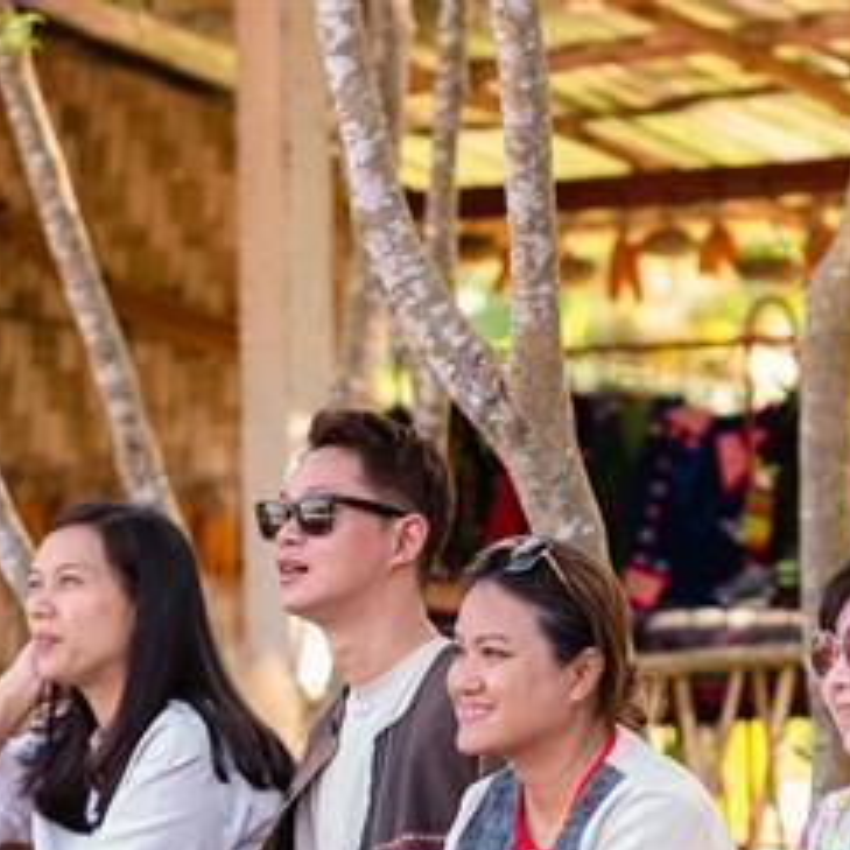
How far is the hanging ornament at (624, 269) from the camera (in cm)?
1189.1
